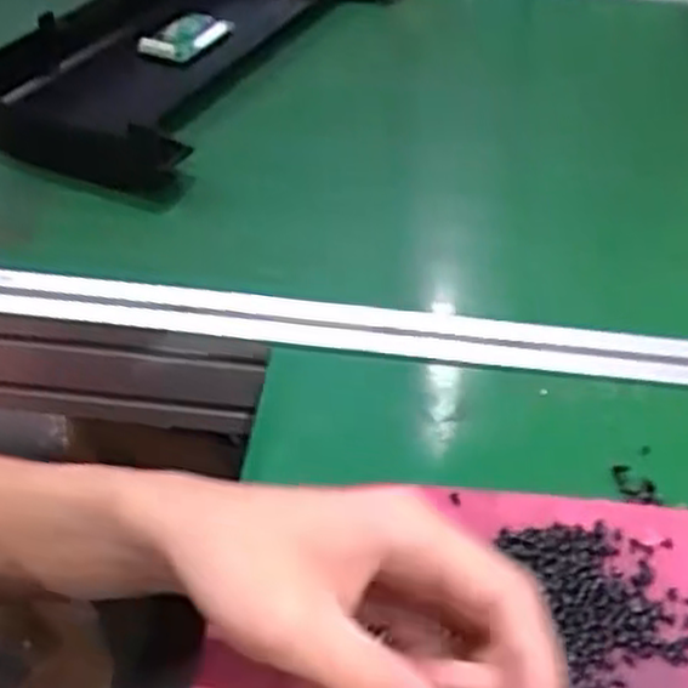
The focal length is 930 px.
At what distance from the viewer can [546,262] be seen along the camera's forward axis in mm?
1405

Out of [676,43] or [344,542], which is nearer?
[344,542]

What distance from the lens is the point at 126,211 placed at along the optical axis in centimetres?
64.2

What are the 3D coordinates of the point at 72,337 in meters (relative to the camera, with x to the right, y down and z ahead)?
(-0.164, -0.004, 0.560)

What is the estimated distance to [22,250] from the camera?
59.3 cm

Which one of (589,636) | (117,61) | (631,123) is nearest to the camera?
(589,636)

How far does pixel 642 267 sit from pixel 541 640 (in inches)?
47.38

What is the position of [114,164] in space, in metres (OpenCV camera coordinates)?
(-0.162, -0.127, 0.658)

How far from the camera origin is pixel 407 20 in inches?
41.15

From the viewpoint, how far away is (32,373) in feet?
1.912

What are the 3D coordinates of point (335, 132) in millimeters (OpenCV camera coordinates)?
(-12, -285, 1259)

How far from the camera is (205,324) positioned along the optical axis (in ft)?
1.806

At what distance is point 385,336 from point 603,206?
0.861 m

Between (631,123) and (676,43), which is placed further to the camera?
(631,123)

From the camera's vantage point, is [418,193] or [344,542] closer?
[344,542]

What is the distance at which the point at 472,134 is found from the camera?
4.089 ft

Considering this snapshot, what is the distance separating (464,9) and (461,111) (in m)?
0.188

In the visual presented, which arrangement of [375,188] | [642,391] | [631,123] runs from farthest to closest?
1. [375,188]
2. [631,123]
3. [642,391]

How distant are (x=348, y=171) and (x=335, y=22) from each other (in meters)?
0.291

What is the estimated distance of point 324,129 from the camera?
4.125ft

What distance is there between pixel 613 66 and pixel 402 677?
99.1 centimetres

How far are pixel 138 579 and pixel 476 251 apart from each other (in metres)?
1.141

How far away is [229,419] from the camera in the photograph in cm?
58.9
